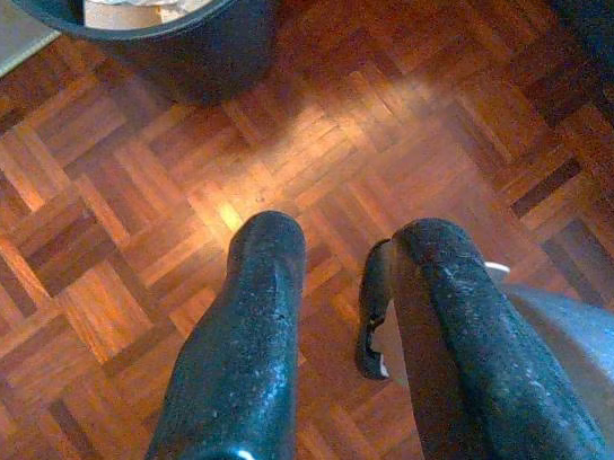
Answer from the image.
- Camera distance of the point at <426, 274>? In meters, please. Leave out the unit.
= 0.077
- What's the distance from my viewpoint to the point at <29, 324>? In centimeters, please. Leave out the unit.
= 65.8
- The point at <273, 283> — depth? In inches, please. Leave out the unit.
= 2.8
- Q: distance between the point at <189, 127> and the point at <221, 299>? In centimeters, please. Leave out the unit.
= 63.7
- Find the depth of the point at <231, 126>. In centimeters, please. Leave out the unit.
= 66.1
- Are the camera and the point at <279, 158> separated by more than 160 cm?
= No
